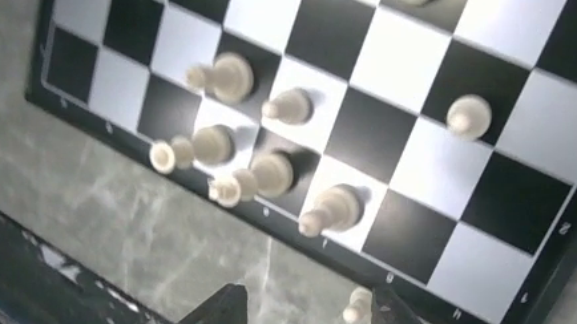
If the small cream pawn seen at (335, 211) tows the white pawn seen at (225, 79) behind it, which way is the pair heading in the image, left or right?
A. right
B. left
A

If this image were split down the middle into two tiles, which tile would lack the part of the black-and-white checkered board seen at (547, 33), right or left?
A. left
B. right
A

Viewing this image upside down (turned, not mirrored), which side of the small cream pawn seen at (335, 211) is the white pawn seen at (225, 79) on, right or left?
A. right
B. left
A

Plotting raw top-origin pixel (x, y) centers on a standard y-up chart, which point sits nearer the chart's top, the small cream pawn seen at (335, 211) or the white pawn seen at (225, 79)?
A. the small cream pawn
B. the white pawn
A

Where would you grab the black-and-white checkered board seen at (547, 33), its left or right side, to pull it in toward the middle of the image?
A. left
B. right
A

